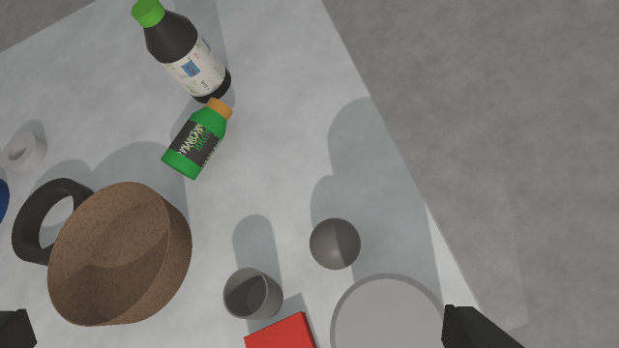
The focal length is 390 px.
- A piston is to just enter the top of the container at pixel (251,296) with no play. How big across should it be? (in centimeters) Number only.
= 4
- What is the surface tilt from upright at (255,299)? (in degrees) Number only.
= 90
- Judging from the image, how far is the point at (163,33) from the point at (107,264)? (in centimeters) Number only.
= 26
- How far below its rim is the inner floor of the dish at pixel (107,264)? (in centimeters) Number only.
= 4
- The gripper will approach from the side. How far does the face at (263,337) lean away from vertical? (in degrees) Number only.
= 90
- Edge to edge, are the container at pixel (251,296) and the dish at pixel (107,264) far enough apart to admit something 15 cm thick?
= no
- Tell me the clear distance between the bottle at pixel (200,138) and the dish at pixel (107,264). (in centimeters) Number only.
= 3
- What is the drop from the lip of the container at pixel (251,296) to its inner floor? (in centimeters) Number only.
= 4
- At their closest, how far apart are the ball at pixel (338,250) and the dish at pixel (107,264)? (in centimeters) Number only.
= 13
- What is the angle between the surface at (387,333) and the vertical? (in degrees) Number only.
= 90
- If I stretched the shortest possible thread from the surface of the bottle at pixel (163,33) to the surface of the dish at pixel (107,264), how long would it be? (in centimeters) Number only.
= 13
